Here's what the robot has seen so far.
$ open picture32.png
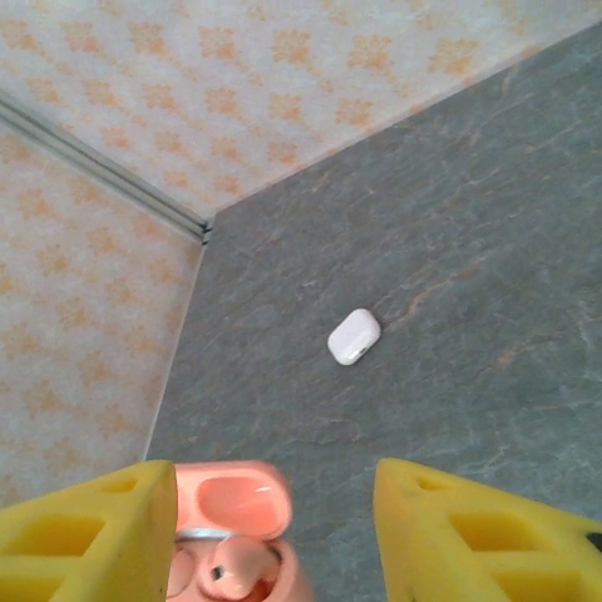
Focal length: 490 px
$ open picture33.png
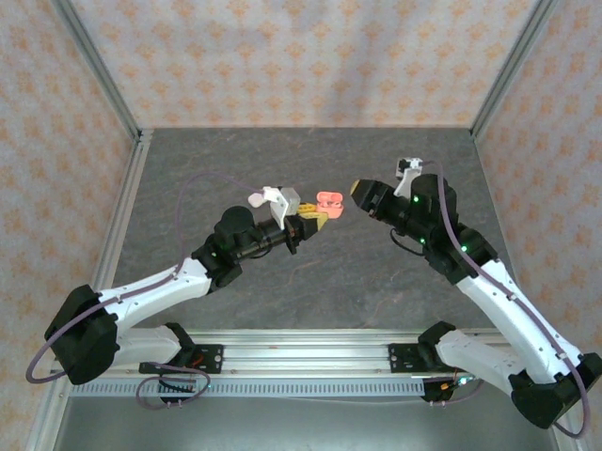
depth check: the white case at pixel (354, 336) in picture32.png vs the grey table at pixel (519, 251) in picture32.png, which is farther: The white case.
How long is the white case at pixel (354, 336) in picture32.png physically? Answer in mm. Approx. 61 millimeters.
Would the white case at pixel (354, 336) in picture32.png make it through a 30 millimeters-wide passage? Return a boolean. False
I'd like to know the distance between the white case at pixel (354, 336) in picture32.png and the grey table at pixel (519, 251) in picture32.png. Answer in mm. Approx. 176 millimeters.
